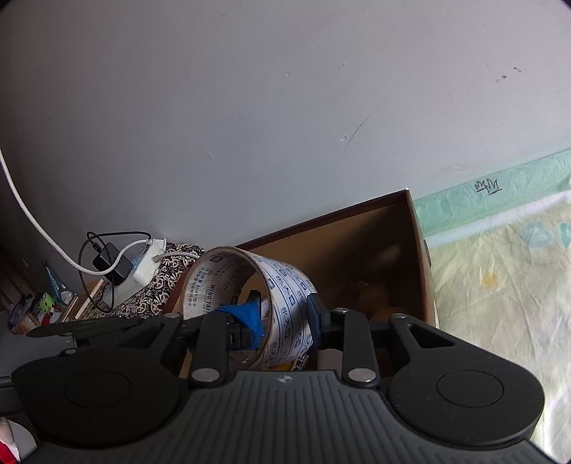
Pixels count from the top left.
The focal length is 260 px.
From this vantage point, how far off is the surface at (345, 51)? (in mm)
The depth is 218 mm.
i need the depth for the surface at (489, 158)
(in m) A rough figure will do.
0.24 m.
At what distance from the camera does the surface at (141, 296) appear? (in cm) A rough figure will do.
38 cm, roughly.
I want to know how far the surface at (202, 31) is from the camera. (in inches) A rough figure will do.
9 in.
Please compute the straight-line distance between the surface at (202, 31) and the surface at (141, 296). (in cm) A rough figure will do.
40 cm
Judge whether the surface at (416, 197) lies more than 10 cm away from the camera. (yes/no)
yes
